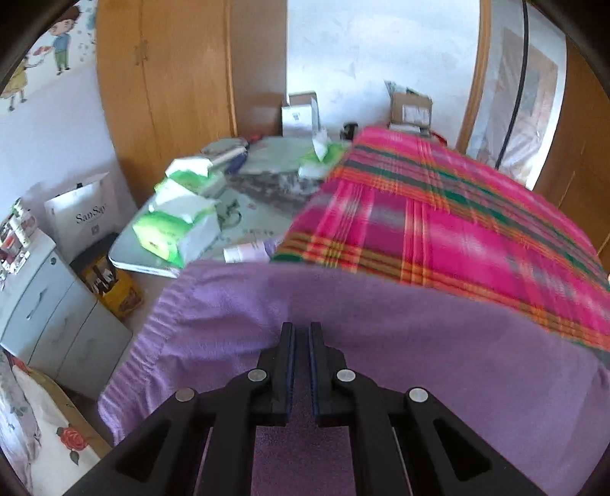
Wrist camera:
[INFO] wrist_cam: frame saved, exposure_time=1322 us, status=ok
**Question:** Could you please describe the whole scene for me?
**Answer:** This is an indoor room with a purple piece of fabric with a ribbed edge in front of the gripper, lying near a pink plaid covering. Behind it are a table with green and white tissue packs and other clutter, and tall wooden cabinets. A small unit with drawers and a white bag stand on the left.

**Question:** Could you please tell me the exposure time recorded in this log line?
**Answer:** 1322 us

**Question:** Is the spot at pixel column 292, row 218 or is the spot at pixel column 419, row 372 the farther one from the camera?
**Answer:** spot at pixel column 292, row 218

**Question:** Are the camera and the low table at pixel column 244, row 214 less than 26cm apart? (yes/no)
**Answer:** No

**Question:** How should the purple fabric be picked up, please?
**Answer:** Pinch a fold gently and lift slowly.

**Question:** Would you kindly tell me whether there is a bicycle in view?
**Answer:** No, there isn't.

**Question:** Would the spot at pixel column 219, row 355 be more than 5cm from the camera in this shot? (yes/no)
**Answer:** Yes

